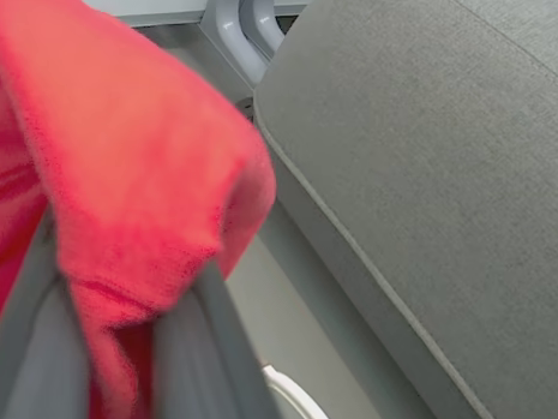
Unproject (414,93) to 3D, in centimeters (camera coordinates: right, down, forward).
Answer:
(10.3, -9.2, 49.5)

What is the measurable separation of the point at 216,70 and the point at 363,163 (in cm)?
35.9

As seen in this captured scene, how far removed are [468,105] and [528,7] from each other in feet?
0.292

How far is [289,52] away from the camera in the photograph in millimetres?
590

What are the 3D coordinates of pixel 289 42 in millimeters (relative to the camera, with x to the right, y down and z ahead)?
(14, -165, 592)

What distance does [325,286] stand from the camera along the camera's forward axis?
686 millimetres

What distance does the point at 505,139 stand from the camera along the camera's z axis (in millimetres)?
460

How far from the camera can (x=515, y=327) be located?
0.482m

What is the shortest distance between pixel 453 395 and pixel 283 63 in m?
0.319

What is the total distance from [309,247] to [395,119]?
0.786ft

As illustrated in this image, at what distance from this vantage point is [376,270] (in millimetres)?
560

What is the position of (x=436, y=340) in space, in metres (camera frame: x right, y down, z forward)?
(0.118, 0.100, 0.534)

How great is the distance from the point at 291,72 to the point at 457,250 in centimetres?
21.5

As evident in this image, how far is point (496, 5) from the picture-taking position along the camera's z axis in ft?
1.591

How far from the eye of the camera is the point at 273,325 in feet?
2.041

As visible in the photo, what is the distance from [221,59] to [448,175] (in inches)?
18.06

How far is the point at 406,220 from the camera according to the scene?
0.521 metres

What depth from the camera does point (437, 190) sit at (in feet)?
1.631
